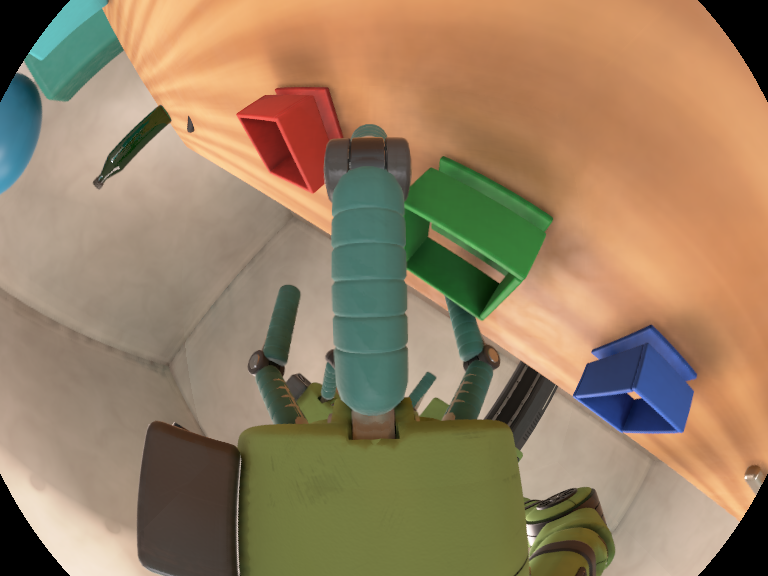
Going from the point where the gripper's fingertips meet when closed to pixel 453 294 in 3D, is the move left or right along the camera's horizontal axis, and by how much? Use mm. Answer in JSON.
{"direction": "right", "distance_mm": 40}

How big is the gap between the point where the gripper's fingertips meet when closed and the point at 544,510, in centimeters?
30.9

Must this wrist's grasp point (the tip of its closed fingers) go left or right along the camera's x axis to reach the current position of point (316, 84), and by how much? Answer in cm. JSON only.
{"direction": "left", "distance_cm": 2.7}

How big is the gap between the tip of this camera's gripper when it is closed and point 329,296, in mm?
2798

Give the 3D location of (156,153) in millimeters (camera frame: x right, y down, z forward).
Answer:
(-2130, -1259, 1491)

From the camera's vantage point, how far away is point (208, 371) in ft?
8.66

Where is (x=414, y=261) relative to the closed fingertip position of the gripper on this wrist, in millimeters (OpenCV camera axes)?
(22, 6, -4)

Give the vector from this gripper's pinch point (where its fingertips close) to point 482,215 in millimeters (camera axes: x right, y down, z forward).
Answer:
(40, -5, -52)

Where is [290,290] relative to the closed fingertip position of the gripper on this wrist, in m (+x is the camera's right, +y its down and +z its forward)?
(-0.048, 0.021, 0.011)

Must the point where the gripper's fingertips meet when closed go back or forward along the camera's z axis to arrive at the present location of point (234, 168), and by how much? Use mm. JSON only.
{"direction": "forward", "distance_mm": 208}

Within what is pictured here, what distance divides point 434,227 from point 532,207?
60mm

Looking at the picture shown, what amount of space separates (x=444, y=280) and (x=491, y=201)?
0.162 feet

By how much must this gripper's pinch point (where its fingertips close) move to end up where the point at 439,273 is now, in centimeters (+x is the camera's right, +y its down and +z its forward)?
(3.4, 1.2, -0.8)

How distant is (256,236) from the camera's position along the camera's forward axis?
3148 millimetres

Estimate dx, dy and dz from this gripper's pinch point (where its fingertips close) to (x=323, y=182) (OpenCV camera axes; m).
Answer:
(-0.027, -0.039, 0.000)

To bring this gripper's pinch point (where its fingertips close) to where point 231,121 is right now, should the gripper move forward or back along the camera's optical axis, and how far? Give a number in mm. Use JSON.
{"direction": "forward", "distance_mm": 63}

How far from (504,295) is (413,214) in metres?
0.05

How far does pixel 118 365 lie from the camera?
1735 mm

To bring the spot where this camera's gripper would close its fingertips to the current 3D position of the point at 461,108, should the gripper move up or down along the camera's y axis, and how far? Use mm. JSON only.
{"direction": "up", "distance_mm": 41}

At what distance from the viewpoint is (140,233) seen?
5.724ft
